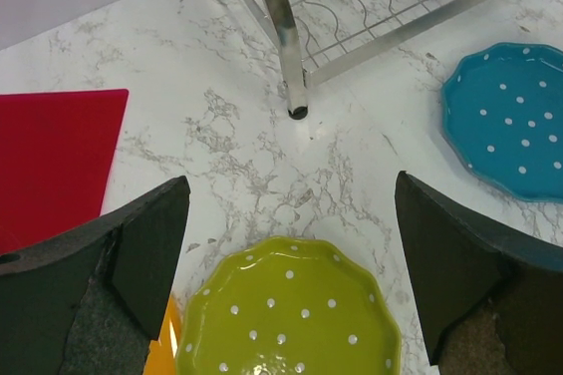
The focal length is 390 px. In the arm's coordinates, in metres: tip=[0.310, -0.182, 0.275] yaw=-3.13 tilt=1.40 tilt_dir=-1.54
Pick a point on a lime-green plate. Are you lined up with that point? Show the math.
Lime-green plate: at (285, 307)
Going straight down, the gripper lands at: (316, 287)
Gap right in the picture: about -0.029 m
Gap up in the picture: about -0.017 m
Picture right, in the arm's axes = (cos(yaw), sin(yaw)) = (cos(-3.13), sin(-3.13)) = (-1.000, -0.012)
Picture up, in the arm's axes = (-sin(yaw), cos(yaw)) = (0.012, -1.000)
Move = gap right * picture right + gap up * picture up = -0.029 * (-1.000, -0.012) + (-0.017) * (0.012, -1.000) = (0.029, 0.017) m
New position = tip + move = (0.310, -0.182) + (0.029, 0.017) = (0.339, -0.165) m
Distance to move = sqrt(0.029^2 + 0.017^2) = 0.034 m
Lined up (within 0.02 m)? 0.034 >= 0.02, so no
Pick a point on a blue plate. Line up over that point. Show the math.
Blue plate: at (526, 105)
Going straight down, the gripper lands at: (316, 287)
Gap right in the picture: about 0.240 m
Gap up in the picture: about 0.187 m
Picture right, in the arm's axes = (cos(yaw), sin(yaw)) = (cos(-3.13), sin(-3.13)) = (-1.000, -0.012)
Picture up, in the arm's axes = (-sin(yaw), cos(yaw)) = (0.012, -1.000)
Move = gap right * picture right + gap up * picture up = 0.240 * (-1.000, -0.012) + 0.187 * (0.012, -1.000) = (-0.238, -0.190) m
New position = tip + move = (0.310, -0.182) + (-0.238, -0.190) = (0.072, -0.372) m
Distance to move = sqrt((-0.238)^2 + (-0.190)^2) = 0.305 m
Lined up to begin with (within 0.02 m)? 0.305 >= 0.02, so no
